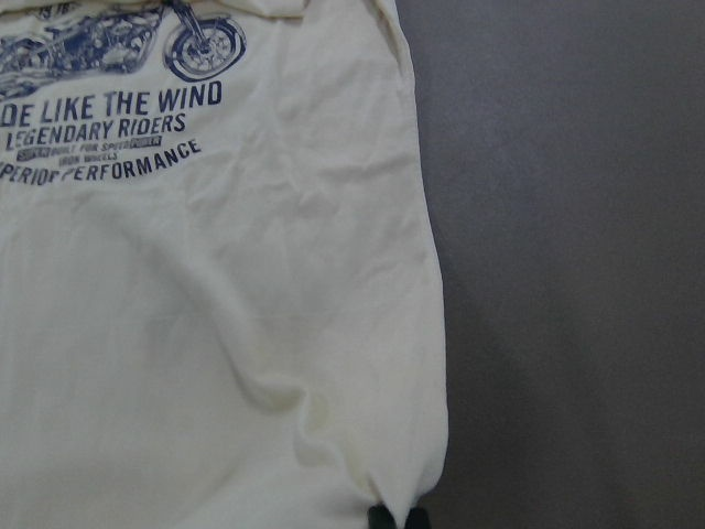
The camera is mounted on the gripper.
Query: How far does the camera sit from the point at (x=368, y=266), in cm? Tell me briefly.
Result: The camera sees the point at (x=368, y=266) at a depth of 25.5 cm.
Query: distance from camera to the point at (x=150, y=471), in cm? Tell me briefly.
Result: In camera coordinates, the point at (x=150, y=471) has a depth of 22.7 cm.
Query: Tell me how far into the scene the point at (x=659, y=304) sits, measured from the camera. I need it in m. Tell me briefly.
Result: The z-distance from the camera to the point at (x=659, y=304) is 0.236 m.
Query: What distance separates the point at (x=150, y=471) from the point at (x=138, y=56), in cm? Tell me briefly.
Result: Measured in 3D, the distance from the point at (x=150, y=471) to the point at (x=138, y=56) is 24.5 cm.
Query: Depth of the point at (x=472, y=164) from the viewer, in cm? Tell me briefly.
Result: In camera coordinates, the point at (x=472, y=164) has a depth of 27.2 cm.
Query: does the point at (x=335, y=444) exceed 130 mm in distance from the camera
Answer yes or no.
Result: yes
